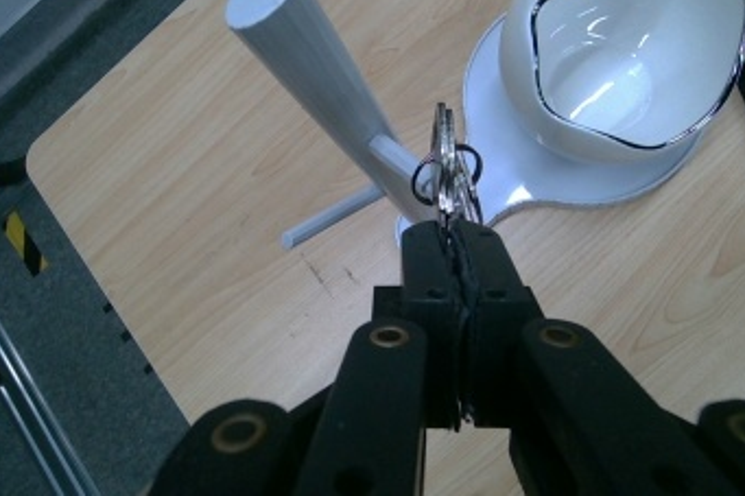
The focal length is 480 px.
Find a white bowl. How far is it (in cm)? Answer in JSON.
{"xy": [621, 57], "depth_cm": 32.9}
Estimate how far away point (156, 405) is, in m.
1.026
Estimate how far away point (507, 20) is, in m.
0.271
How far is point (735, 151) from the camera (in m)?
0.320
